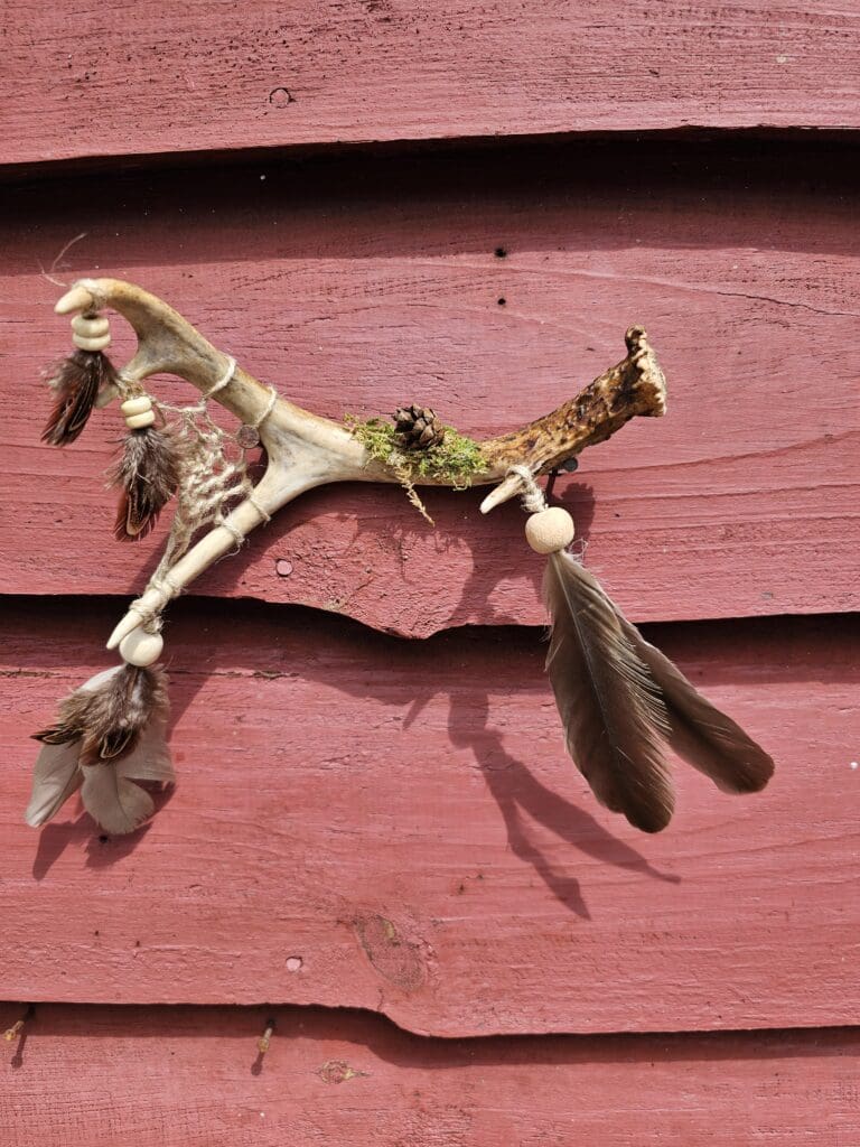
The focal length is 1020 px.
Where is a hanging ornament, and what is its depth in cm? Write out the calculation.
Pixel: (626, 690)
Endpoints: (513, 467), (726, 791)
Apparent size = √((726 - 513)² + (791 - 467)²) = 388 px
Real size ≈ 15.9 cm
Distance from the camera = focal length × real size / apparent size = 1020 × 15.9 / 388 = 41.8 cm
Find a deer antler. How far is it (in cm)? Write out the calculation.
Pixel: (335, 444)
Endpoints: (59, 311), (661, 412)
Apparent size = √((661 - 59)² + (412 - 311)²) = 610 px
Real size ≈ 25.1 cm
Distance from the camera = focal length × real size / apparent size = 1020 × 25.1 / 610 = 42.0 cm
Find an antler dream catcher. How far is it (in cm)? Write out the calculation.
Pixel: (325, 450)
Endpoints: (44, 439), (766, 755)
Apparent size = √((766 - 44)² + (755 - 439)²) = 788 px
Real size ≈ 32.6 cm
Distance from the camera = focal length × real size / apparent size = 1020 × 32.6 / 788 = 42.2 cm
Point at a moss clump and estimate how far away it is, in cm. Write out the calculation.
Pixel: (420, 463)
Endpoints: (345, 423), (478, 473)
Apparent size = √((478 - 345)² + (473 - 423)²) = 142 px
Real size ≈ 5.9 cm
Distance from the camera = focal length × real size / apparent size = 1020 × 5.9 / 142 = 42.4 cm
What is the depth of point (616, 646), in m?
0.413
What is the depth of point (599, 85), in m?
0.417
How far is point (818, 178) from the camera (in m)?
0.437
